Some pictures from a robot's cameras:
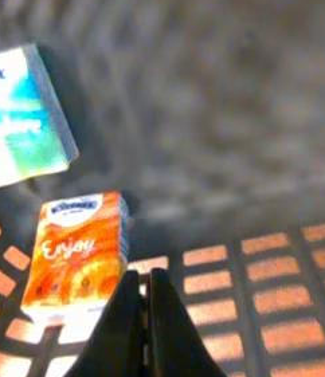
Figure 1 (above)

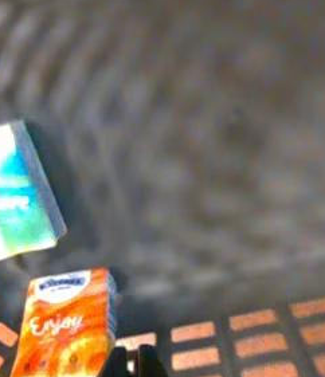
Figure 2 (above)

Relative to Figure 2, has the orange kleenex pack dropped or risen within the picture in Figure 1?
Risen.
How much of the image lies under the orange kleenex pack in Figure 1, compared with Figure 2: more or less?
More.
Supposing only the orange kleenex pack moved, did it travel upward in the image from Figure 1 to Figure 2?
No.
